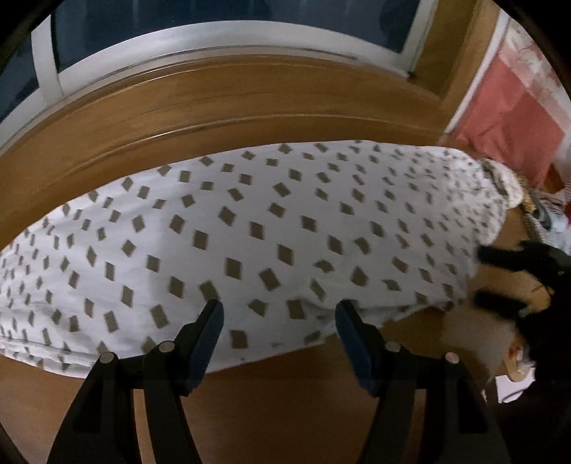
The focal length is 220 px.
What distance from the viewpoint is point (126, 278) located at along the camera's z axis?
12.1 cm

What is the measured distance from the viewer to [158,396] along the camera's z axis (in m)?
0.047

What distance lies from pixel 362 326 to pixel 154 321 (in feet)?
0.380

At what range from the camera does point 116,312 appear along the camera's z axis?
10.7 centimetres

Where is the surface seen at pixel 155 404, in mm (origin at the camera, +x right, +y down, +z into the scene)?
(-38, 49, 43)

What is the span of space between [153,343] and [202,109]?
26.2cm

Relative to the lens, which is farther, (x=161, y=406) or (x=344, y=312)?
(x=344, y=312)

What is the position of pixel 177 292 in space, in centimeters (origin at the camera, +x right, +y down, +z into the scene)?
(-6.4, 3.2, 12.2)

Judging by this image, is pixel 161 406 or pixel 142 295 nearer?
pixel 161 406

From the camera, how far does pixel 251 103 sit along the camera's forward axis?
259 mm

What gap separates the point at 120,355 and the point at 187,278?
70mm

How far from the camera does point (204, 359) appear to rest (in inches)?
3.14

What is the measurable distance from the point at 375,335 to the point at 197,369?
0.076 metres

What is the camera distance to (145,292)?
0.387ft

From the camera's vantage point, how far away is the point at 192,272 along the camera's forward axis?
5.11 inches

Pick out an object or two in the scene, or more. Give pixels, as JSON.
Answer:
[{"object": "raised wooden ledge", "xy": [232, 96]}, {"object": "white-framed window", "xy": [142, 57]}]

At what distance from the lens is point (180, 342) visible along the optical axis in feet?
0.252
